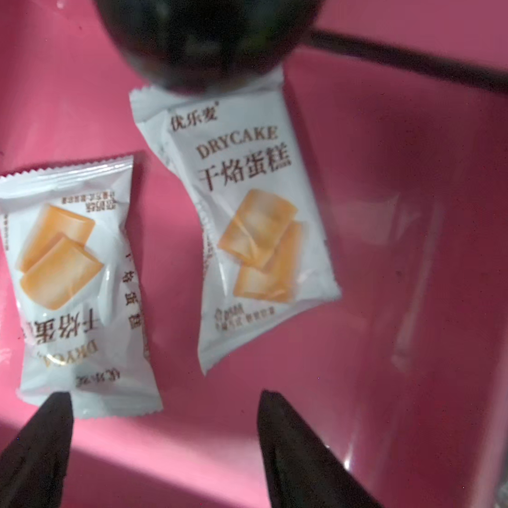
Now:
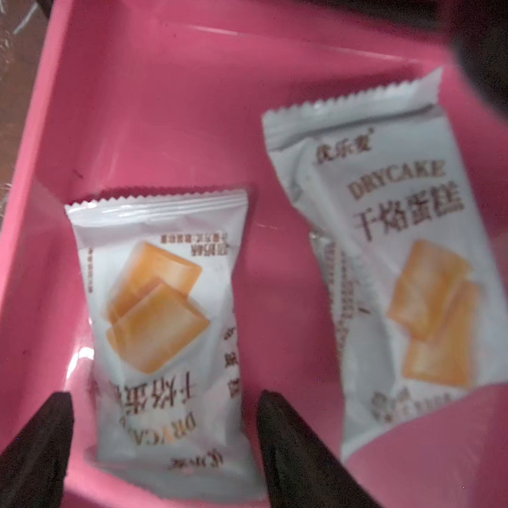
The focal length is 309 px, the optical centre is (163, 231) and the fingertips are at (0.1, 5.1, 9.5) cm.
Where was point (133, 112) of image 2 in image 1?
[45, 96]
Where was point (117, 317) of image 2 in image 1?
[28, 267]
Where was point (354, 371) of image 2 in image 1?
[208, 295]
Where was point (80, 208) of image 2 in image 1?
out of view
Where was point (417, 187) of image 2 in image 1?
[255, 148]
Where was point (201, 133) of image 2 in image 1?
[101, 112]
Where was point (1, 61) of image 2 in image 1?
out of view
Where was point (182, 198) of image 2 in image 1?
[82, 167]
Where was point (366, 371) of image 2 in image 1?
[211, 294]
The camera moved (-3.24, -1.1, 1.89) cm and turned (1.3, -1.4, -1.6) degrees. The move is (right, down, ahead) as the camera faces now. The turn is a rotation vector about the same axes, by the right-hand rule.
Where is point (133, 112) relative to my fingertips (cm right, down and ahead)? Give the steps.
Match in image 1: (45, 96)
Lens distortion: small
Corrected for the turn = (45, 96) rotated by (-1.3, 1.4, 1.6) degrees = (58, 102)
Shift in x = 58 - 133 = -75 px
Pixels from centre = 58 - 163 = -105 px
Depth = (focal length * move right - pixels from centre * move ahead) / shift = (309 * (-3.24) - (-105) * 1.89) / (-75) = (-1001.16 - (-198.45)) / (-75) = -802.71 / (-75) = 10.7 cm
Right of the camera: about -1.0 cm
Down from the camera: about -3.8 cm
From the fingertips = (right, down, depth) - fingertips = (-1.0, -3.8, 10.7) - (0.1, 5.1, 9.5) = (-1.1, -8.9, 1.2) cm
If I closed now, would that point be between the fingertips? no
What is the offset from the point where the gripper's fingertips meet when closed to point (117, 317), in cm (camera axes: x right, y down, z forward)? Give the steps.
Match in image 1: (28, 267)
Lens distortion: small
Corrected for the turn = (28, 267) rotated by (-1.3, 1.4, 1.6) degrees = (36, 270)
Shift in x = 36 - 117 = -81 px
Pixels from centre = 36 - 163 = -127 px
Depth = (focal length * move right - pixels from centre * move ahead) / shift = (309 * (-3.24) - (-127) * 1.89) / (-81) = (-1001.16 - (-240.03)) / (-81) = -761.13 / (-81) = 9.4 cm
Right of the camera: about -1.4 cm
Down from the camera: about 2.4 cm
From the fingertips = (right, down, depth) - fingertips = (-1.4, 2.4, 9.4) - (0.1, 5.1, 9.5) = (-1.5, -2.7, -0.1) cm
If I closed now, would that point be between the fingertips? no
